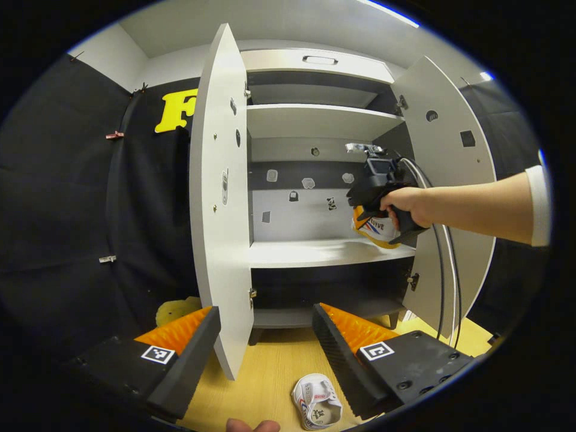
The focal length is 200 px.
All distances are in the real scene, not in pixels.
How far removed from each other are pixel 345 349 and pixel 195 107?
10.92 inches

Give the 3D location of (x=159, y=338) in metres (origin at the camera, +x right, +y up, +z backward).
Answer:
(-0.074, -0.085, -0.073)

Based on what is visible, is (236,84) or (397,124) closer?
(236,84)

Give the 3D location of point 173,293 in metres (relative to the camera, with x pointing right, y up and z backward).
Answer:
(-0.567, -0.449, -0.770)

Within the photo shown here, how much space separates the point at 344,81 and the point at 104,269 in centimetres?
131.2

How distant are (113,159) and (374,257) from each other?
1.201m

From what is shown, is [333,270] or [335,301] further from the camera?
[333,270]

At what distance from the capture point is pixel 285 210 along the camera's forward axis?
70.2 centimetres

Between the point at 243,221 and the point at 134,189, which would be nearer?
the point at 243,221

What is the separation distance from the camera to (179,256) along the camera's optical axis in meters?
0.777

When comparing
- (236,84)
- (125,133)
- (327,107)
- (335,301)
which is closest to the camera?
(236,84)

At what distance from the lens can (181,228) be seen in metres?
0.769

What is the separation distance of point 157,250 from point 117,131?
2.616ft

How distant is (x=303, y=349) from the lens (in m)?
0.450

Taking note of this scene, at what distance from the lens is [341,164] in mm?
699

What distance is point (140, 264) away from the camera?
2.313 feet

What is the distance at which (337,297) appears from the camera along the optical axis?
0.567 meters

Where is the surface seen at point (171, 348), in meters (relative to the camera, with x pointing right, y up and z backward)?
(-0.061, -0.086, -0.067)

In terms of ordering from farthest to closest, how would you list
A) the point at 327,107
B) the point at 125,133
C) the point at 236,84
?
the point at 125,133 → the point at 327,107 → the point at 236,84

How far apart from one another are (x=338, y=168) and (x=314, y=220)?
0.799 feet

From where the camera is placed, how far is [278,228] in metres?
0.707

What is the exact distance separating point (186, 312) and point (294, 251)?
1.364ft

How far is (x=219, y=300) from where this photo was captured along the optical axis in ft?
0.700
